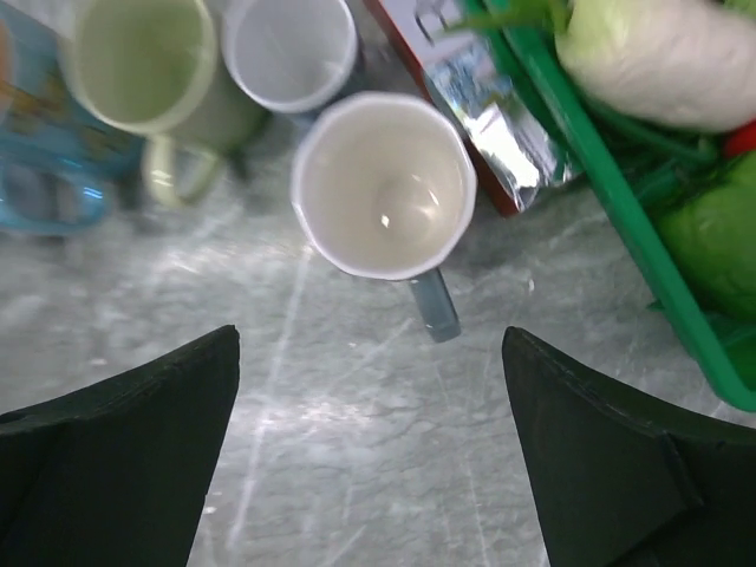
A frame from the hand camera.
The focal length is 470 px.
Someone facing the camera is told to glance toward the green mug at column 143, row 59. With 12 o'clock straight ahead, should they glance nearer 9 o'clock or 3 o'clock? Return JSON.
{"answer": "3 o'clock"}
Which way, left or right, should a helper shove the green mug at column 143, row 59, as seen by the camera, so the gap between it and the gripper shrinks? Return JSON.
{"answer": "right"}
